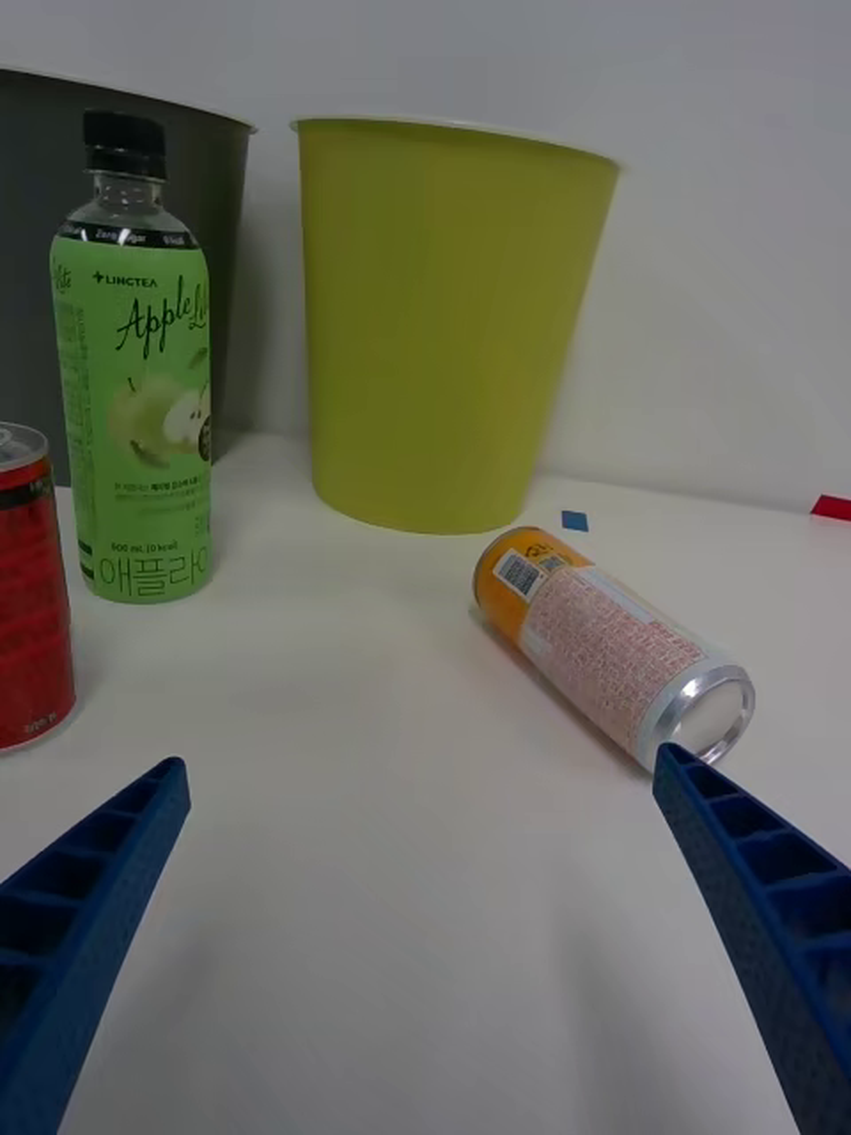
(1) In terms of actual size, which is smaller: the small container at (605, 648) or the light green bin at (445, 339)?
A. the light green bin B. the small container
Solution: B
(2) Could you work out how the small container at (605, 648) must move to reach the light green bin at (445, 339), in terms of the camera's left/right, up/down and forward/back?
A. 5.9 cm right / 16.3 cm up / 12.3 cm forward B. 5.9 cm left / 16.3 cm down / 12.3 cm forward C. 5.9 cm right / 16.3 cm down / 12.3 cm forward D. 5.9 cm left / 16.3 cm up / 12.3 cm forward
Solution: D
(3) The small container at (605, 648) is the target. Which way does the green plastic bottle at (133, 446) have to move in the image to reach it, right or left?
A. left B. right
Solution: B
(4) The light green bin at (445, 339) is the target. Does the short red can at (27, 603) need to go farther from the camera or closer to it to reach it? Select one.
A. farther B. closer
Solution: A
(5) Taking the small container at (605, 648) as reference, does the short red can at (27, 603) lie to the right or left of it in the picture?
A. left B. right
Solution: A
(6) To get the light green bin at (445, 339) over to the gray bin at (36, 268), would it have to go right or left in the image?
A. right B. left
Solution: B
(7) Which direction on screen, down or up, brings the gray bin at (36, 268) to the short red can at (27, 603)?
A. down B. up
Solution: A
